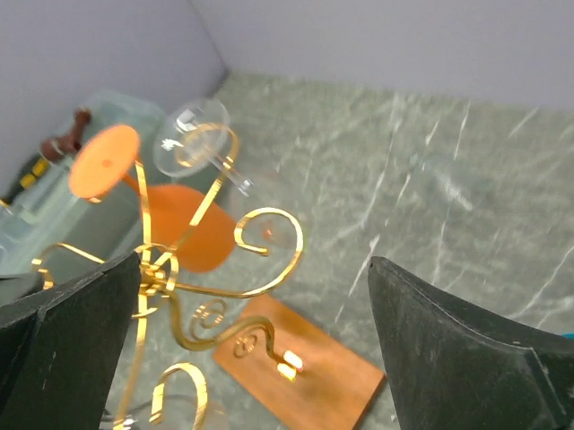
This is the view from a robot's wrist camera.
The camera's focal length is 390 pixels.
Prompt: From where the camera is, is the point at <493, 253> the more distant one compared to the point at <367, 152>?
Response: no

Prompt: which of the point at <128, 134> and the point at <235, 289> does the camera see from farther away
Response: point at <235, 289>

Prompt: Can you tell how far the point at <569, 70> is from the camera? (Unit: inches) Roughly is fine. Digits only.
Response: 20

Prompt: Find the real distance, not the image one, between the point at <128, 134> and the point at <235, 289>. (Unit: inches) Roughly is fine. Digits only.
Response: 14

Prompt: Give me the depth of the point at <36, 204>. (Unit: inches) Roughly is fine. Digits only.
Response: 22

Prompt: Can you tell how far the point at <460, 288> is from the camera? (Unit: inches) Roughly is fine. Digits only.
Response: 20

Prompt: Using depth, how far is the point at <493, 253> from the point at <367, 152>? (Unit: inches) Roughly is fine. Digits only.
Response: 10

Prompt: I need the actual distance from the point at <460, 288> to the point at <569, 70>, not the on-screen one. (Unit: inches) Roughly is fine. Digits only.
Response: 13

